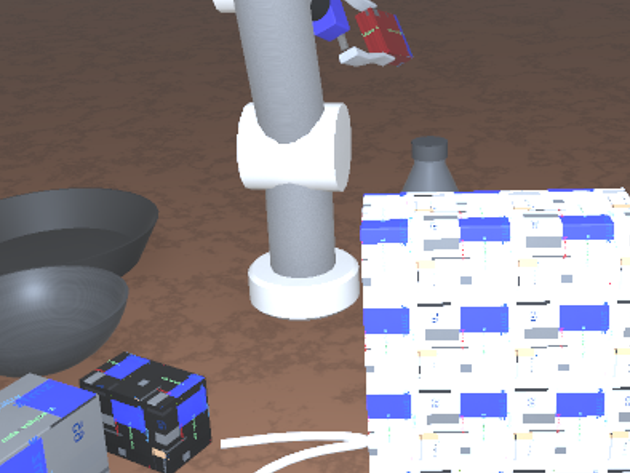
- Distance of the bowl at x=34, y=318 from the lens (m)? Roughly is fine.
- 0.92 m
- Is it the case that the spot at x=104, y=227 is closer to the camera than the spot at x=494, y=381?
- no
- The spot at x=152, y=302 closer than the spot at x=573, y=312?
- no
